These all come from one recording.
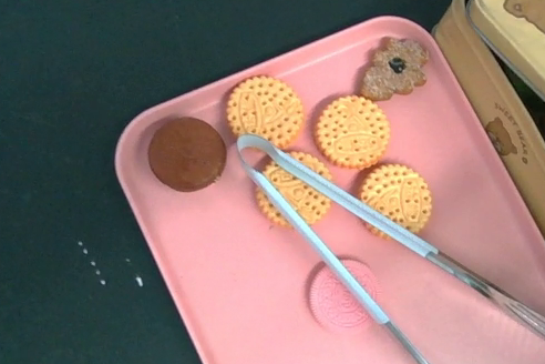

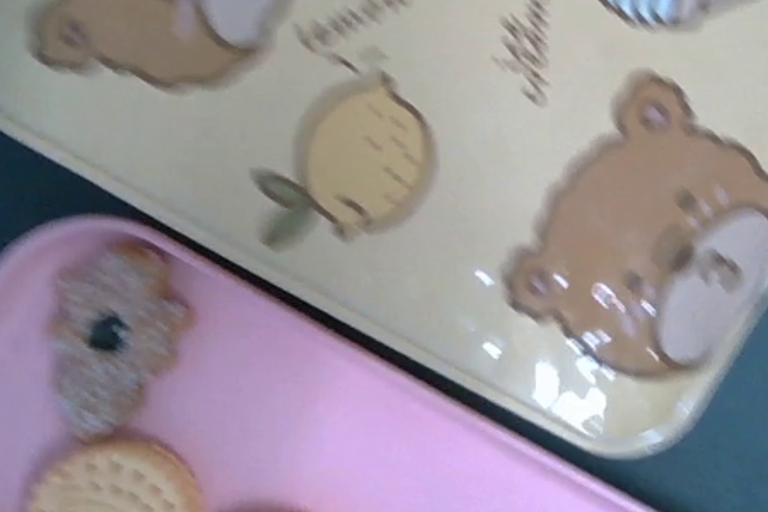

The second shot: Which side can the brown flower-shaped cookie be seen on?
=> Left
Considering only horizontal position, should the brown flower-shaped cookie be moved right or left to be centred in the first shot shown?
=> Left
